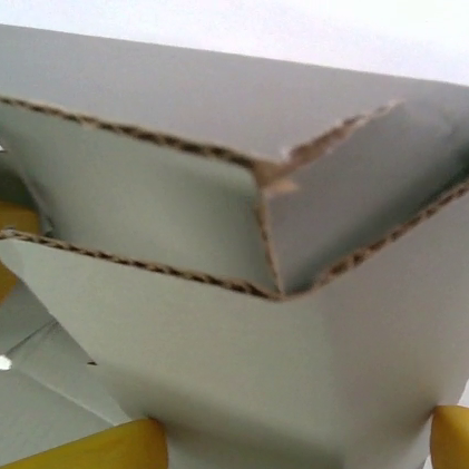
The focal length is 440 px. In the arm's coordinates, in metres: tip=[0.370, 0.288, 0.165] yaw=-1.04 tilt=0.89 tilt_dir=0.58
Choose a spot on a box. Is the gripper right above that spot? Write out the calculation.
Box: at (294, 334)
Going straight down, the gripper lands at: (289, 432)
Offset right in the picture ≈ 0.004 m
Offset up in the picture ≈ 0.008 m
Picture right, in the arm's axes = (cos(yaw), sin(yaw)) = (cos(-1.04), sin(-1.04)) = (0.506, -0.862)
Picture up, in the arm's axes = (-sin(yaw), cos(yaw)) = (0.862, 0.506)
Move = offset right · picture right + offset up · picture up = 0.004 · (0.506, -0.862) + 0.008 · (0.862, 0.506) = (0.009, 0.001) m
New position = tip + move = (0.370, 0.288) + (0.009, 0.001) = (0.379, 0.289) m
Distance to move = √(0.009² + 0.001²) = 0.009 m
Lined up (within 0.02 m)? 0.009 < 0.02, so yes
